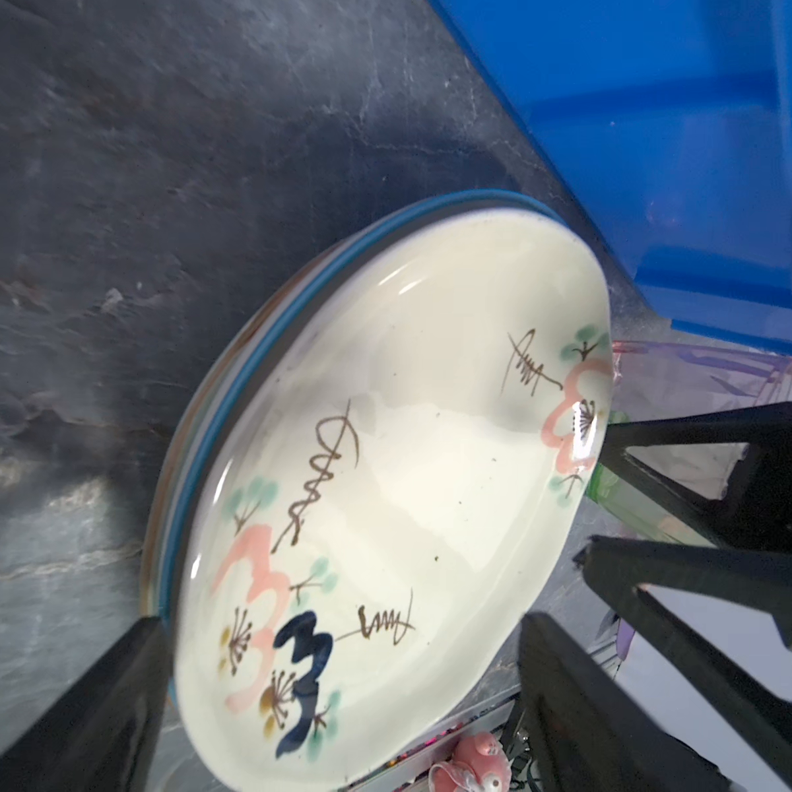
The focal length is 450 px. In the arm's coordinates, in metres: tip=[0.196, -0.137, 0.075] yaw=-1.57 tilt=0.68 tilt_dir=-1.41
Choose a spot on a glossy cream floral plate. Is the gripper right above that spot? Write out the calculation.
Glossy cream floral plate: at (399, 447)
Going straight down, the gripper lands at: (253, 557)
Offset right in the image ≈ 0.059 m
Offset up in the image ≈ 0.010 m
Image right, in the arm's axes = (cos(yaw), sin(yaw)) = (cos(-1.57), sin(-1.57)) = (0.001, -1.000)
Image up, in the arm's axes = (-sin(yaw), cos(yaw)) = (1.000, 0.001)
Move = offset right · image right + offset up · image up = 0.059 · (0.001, -1.000) + 0.010 · (1.000, 0.001) = (0.010, -0.059) m
Target = tip + move = (0.196, -0.137) + (0.010, -0.059) = (0.206, -0.196) m
Distance to move = √(0.010² + (-0.059)²) = 0.060 m
Lined up (within 0.02 m)? 0.060 ≥ 0.02, so no
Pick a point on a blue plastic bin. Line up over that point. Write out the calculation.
Blue plastic bin: at (733, 127)
Going straight down, the gripper lands at: (253, 557)
Offset right in the image ≈ 0.137 m
Offset up in the image ≈ 0.102 m
Image right, in the arm's axes = (cos(yaw), sin(yaw)) = (cos(-1.57), sin(-1.57)) = (0.001, -1.000)
Image up, in the arm's axes = (-sin(yaw), cos(yaw)) = (1.000, 0.001)
Move = offset right · image right + offset up · image up = 0.137 · (0.001, -1.000) + 0.102 · (1.000, 0.001) = (0.102, -0.137) m
Target = tip + move = (0.196, -0.137) + (0.102, -0.137) = (0.298, -0.274) m
Distance to move = √(0.102² + (-0.137)²) = 0.171 m
Already lined up (within 0.02 m)? 0.171 ≥ 0.02, so no
